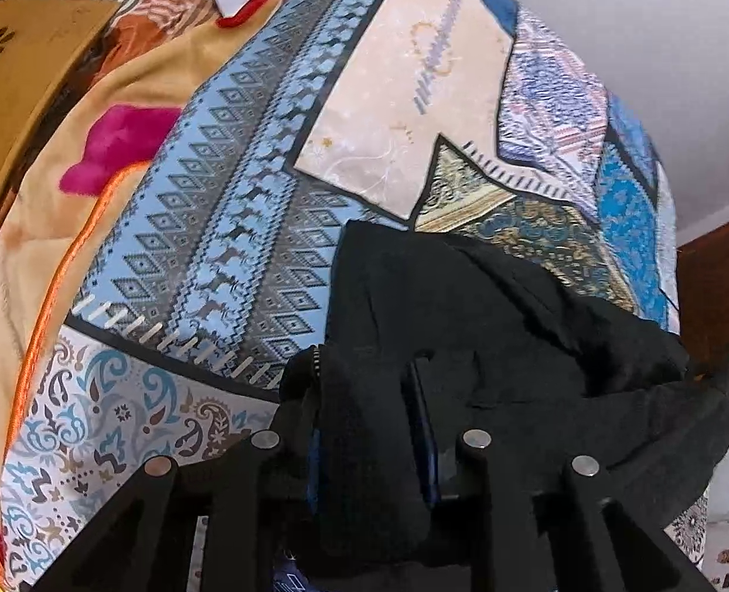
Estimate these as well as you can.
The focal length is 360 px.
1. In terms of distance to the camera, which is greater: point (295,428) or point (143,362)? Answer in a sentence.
Between point (295,428) and point (143,362), the greater distance from the camera belongs to point (143,362).
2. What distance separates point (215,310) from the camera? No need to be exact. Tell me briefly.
Point (215,310) is at a depth of 18 cm.
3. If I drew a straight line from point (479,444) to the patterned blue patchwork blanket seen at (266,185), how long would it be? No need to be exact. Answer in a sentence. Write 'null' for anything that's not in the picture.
The vector from point (479,444) to the patterned blue patchwork blanket seen at (266,185) has a length of 19 cm.
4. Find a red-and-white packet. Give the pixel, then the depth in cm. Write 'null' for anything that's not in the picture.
null
